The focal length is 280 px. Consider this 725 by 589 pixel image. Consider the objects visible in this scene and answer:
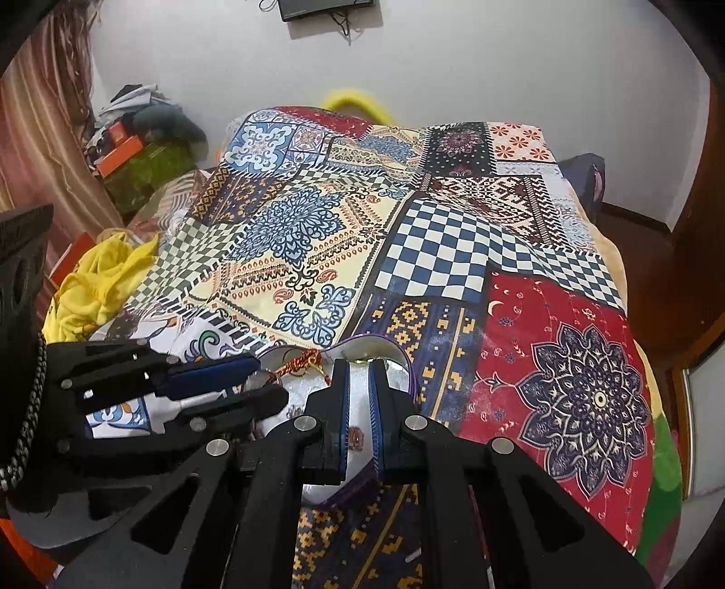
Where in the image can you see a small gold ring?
[361, 361]

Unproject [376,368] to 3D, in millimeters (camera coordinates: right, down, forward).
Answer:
(9, 28, 113)

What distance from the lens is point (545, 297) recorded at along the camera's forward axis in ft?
0.59

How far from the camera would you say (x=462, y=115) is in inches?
38.67

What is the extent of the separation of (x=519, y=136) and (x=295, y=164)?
1.525ft

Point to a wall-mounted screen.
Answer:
(326, 6)

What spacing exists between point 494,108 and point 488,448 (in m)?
1.35

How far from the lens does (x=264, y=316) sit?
0.22 m

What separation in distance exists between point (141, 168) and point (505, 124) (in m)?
1.60

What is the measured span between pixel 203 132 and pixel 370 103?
3.286 ft

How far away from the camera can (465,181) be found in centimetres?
43.9

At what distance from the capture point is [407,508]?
114mm

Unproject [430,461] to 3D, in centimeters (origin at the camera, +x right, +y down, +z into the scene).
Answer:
(2.0, 4.2, 6.1)

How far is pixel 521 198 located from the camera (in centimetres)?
36.4

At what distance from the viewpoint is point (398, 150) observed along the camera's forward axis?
526 millimetres

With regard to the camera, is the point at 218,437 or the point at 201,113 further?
the point at 201,113

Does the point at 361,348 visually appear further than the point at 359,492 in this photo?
Yes

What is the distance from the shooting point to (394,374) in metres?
0.15

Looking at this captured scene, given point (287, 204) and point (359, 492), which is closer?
point (359, 492)
